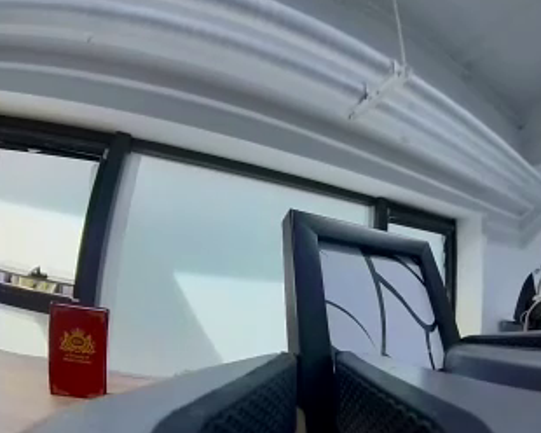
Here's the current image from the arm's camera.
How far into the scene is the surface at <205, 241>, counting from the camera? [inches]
Estimated at 57.7 in.
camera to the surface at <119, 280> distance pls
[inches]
Around 50.8 in.
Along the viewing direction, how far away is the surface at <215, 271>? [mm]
Looks like 1452 mm.
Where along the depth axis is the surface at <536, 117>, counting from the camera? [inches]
Estimated at 79.6 in.
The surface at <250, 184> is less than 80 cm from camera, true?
No
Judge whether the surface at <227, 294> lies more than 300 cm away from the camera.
No
